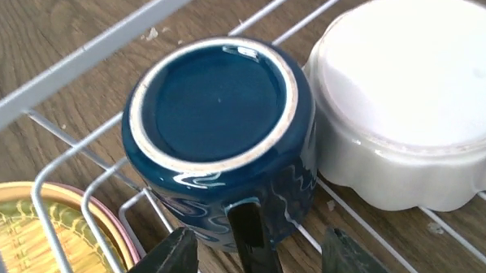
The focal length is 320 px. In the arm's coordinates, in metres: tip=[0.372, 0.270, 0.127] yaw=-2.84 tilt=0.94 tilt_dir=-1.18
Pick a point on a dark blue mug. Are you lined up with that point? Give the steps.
Dark blue mug: at (219, 123)
Spot straight below the gripper: (268, 258)
Gap right in the picture: about -0.017 m
Gap up in the picture: about 0.048 m
Picture right, in the arm's axes = (cos(yaw), sin(yaw)) = (cos(-2.84), sin(-2.84)) = (-0.955, -0.297)
Picture up, in the arm's axes = (-sin(yaw), cos(yaw)) = (0.297, -0.955)
Move = gap right * picture right + gap up * picture up = -0.017 * (-0.955, -0.297) + 0.048 * (0.297, -0.955) = (0.030, -0.041) m
Target = tip + move = (0.372, 0.270) + (0.030, -0.041) = (0.402, 0.229) m
Distance to move = sqrt(0.030^2 + (-0.041)^2) = 0.051 m
Lined up (within 0.02 m)? 0.051 >= 0.02, so no
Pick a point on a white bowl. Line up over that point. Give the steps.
White bowl: at (410, 71)
Spot straight below the gripper: (268, 258)
Gap right in the picture: about 0.077 m
Gap up in the picture: about 0.096 m
Picture right, in the arm's axes = (cos(yaw), sin(yaw)) = (cos(-2.84), sin(-2.84)) = (-0.955, -0.297)
Picture up, in the arm's axes = (-sin(yaw), cos(yaw)) = (0.297, -0.955)
Move = gap right * picture right + gap up * picture up = 0.077 * (-0.955, -0.297) + 0.096 * (0.297, -0.955) = (-0.045, -0.115) m
Target = tip + move = (0.372, 0.270) + (-0.045, -0.115) = (0.327, 0.155) m
Distance to move = sqrt((-0.045)^2 + (-0.115)^2) = 0.123 m
Already lined up (within 0.02 m)? 0.123 >= 0.02, so no
